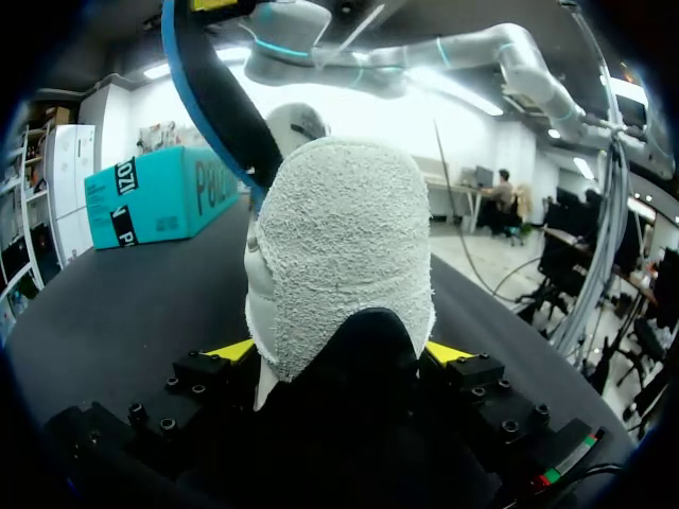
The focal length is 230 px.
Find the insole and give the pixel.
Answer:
[212, 97]

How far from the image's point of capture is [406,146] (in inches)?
123.04

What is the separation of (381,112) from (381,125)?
21.3 cm

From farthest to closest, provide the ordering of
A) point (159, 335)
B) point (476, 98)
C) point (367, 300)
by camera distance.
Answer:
point (476, 98) → point (159, 335) → point (367, 300)

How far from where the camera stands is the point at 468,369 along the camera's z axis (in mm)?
62

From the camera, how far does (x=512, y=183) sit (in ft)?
10.041

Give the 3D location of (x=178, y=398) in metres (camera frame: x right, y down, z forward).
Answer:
(-0.049, 0.042, 0.045)

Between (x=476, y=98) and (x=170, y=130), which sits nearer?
(x=170, y=130)

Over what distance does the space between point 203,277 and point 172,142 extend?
333.2cm

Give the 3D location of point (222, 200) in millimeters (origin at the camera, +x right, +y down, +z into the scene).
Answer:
(-290, -145, 482)

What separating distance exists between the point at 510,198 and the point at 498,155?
1.476m

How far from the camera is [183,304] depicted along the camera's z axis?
16.5 centimetres

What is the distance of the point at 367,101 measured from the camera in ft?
8.803

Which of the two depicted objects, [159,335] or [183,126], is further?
[183,126]

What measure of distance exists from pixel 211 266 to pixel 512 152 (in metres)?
5.219

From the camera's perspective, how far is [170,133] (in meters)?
2.059

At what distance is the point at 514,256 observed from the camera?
251.7 cm

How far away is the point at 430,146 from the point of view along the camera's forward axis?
10.495 feet
